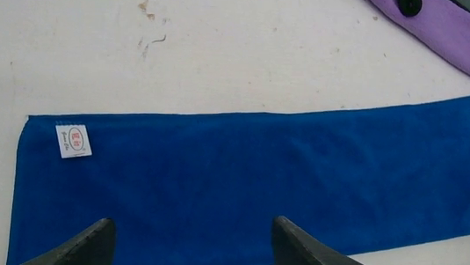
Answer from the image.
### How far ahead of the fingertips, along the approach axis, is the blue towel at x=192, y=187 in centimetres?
The blue towel at x=192, y=187: 12 centimetres.

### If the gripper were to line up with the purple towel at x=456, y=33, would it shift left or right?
Right!

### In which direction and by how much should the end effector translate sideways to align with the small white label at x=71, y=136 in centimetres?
12 centimetres left, roughly.

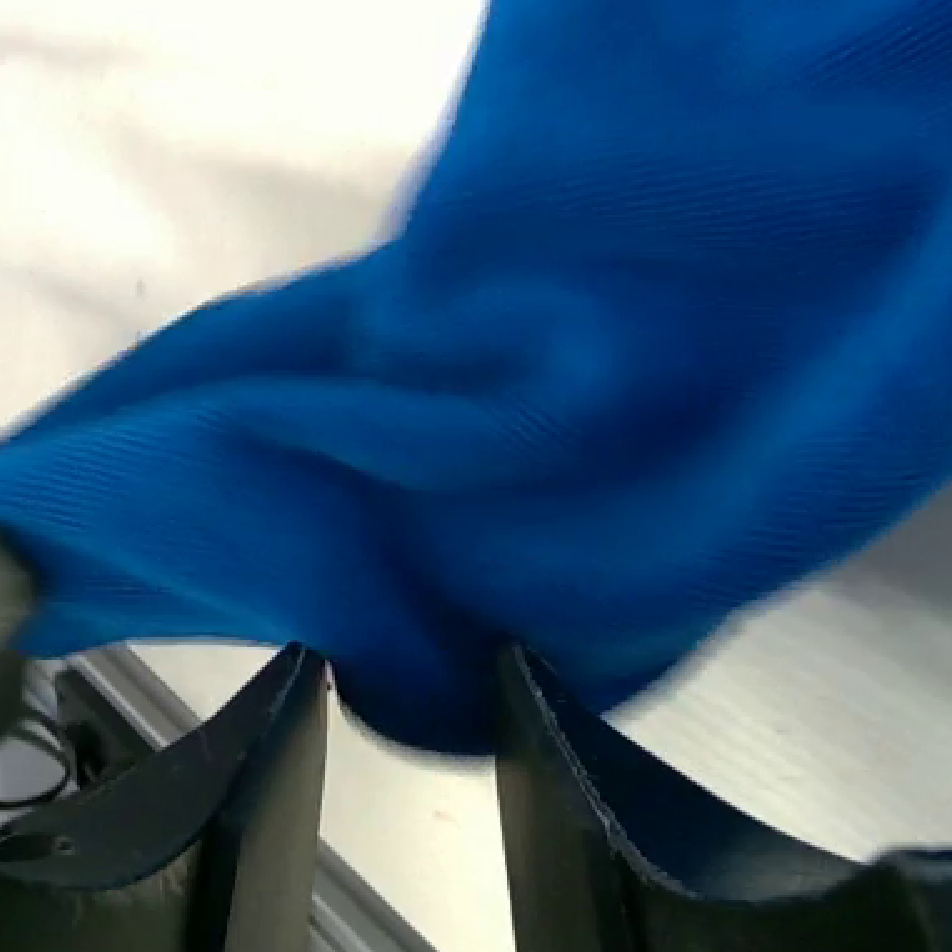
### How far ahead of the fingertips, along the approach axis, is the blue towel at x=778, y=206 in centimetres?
The blue towel at x=778, y=206: 4 centimetres.

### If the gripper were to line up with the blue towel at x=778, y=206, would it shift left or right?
Right!

